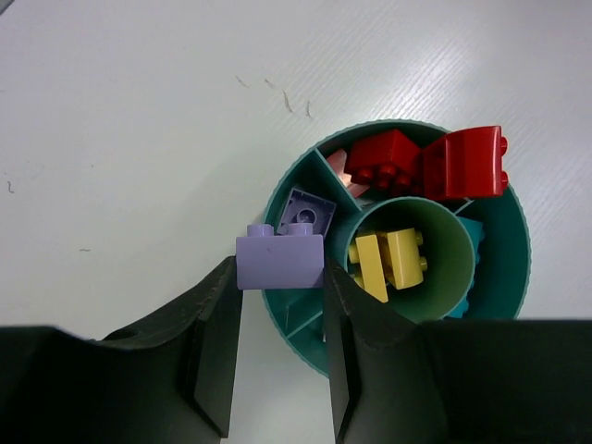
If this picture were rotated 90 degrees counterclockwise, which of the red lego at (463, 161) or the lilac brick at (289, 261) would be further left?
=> the red lego
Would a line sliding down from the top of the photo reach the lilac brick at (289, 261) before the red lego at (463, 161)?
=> no
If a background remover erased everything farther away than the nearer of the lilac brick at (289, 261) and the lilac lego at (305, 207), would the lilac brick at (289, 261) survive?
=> yes
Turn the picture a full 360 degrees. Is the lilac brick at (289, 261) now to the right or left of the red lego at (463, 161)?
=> left
